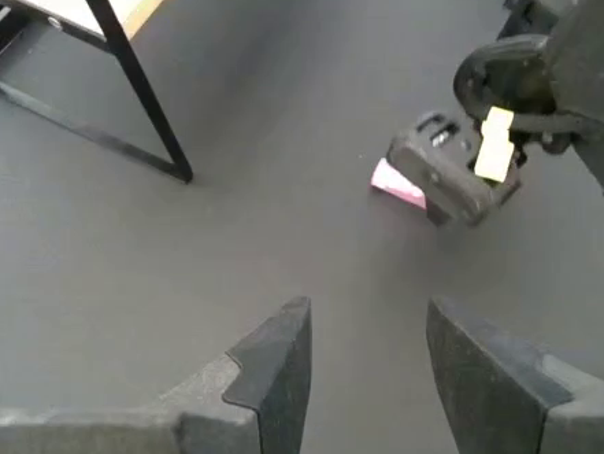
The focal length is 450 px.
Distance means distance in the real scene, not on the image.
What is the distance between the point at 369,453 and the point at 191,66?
0.343 meters

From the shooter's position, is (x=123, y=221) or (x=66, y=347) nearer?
(x=66, y=347)

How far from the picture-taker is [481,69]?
0.223 metres

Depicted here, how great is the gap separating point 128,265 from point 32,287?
0.227 ft

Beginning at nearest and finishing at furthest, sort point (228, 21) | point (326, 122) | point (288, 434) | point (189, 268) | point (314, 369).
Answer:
point (288, 434) → point (314, 369) → point (189, 268) → point (326, 122) → point (228, 21)

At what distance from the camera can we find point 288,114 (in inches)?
15.01

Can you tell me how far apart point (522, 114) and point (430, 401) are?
0.193 metres

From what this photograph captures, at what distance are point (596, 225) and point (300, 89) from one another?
26.8 cm

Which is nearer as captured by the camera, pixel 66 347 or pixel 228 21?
pixel 66 347

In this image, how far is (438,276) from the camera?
0.327 metres

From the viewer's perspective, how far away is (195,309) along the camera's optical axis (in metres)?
0.322

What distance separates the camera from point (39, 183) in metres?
0.361

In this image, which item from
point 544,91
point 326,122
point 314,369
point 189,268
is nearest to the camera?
point 544,91

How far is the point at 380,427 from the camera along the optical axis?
0.952ft

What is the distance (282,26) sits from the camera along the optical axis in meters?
0.416

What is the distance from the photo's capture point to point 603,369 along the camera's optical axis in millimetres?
299

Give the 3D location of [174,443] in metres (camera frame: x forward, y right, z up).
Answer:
(0.035, -0.010, -0.017)

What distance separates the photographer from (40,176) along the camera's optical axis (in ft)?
1.191

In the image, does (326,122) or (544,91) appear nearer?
(544,91)

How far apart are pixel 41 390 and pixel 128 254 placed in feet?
0.348

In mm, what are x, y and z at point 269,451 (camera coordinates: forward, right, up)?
(62, -5, -32)

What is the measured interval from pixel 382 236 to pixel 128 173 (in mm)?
209

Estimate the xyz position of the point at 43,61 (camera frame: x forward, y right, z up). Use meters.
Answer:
(0.403, -0.227, 0.145)
